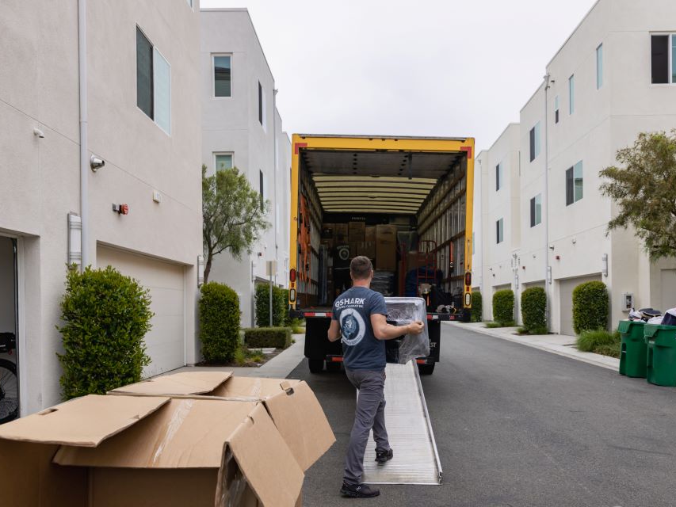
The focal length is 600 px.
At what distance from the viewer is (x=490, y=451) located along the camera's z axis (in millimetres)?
6118

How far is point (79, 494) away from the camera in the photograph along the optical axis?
2.24 meters

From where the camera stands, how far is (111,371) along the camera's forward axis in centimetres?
687

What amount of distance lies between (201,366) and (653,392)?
797cm

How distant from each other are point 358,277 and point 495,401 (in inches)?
188

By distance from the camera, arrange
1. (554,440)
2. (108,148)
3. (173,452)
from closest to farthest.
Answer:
(173,452), (554,440), (108,148)

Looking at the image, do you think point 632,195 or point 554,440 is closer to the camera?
point 554,440

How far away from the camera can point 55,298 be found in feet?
22.7

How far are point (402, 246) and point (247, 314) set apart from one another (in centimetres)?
687

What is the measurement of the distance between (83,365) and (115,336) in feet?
1.52

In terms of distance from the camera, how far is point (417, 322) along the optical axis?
192 inches

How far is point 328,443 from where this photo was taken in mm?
2812

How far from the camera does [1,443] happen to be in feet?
6.13

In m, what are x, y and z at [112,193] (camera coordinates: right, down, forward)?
(-3.15, -0.84, 8.43)

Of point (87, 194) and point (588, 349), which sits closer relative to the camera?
point (87, 194)

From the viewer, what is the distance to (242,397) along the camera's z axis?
2.57m

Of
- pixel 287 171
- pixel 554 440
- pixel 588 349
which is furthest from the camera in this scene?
pixel 287 171

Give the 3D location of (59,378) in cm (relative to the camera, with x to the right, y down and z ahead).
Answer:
(-322, 144, 695)

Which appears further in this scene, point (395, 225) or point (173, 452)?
point (395, 225)

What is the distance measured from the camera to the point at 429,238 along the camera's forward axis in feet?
43.2

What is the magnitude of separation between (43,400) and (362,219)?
8.97 m

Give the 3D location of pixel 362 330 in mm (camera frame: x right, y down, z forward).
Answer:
(197, 622, 4856)

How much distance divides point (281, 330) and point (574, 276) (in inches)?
430
